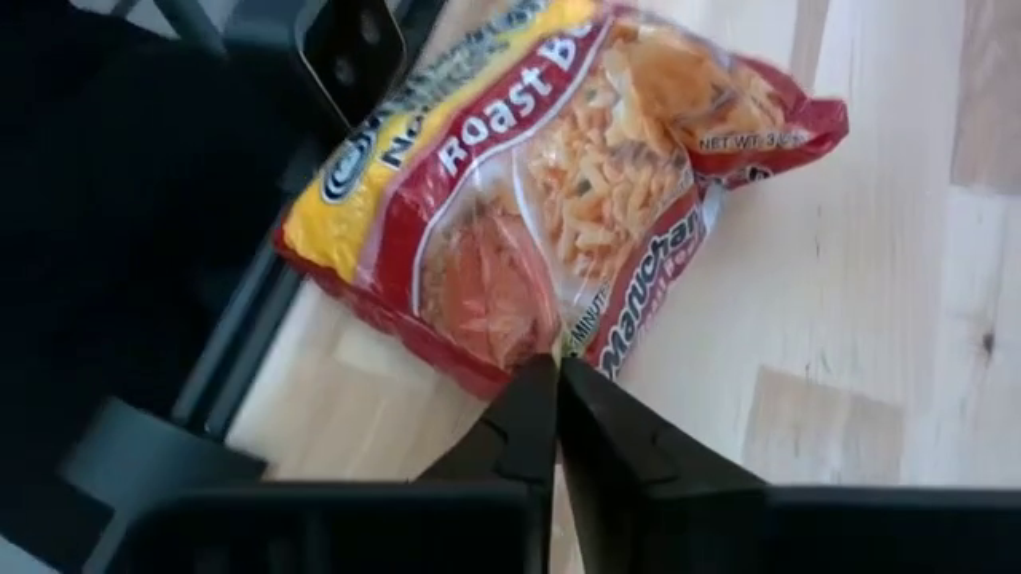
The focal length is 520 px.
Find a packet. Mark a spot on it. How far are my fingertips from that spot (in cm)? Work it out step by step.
Where the fingertips would meet: at (561, 378), depth ≈ 10.9 cm
Packet: at (543, 176), depth ≈ 11.3 cm
Ahead = object depth − fingertip depth = 11.3 − 10.9 = 0.4 cm
Right of the fingertips ≈ -0.4 cm
Down from the fingertips ≈ -4.3 cm
Total distance = √(ahead² + right² + down²) = √(0.4² + (-0.4)² + (-4.3)²) = 4.3 cm
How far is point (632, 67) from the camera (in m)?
0.12
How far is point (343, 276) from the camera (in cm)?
12.5
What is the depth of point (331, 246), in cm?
12.6
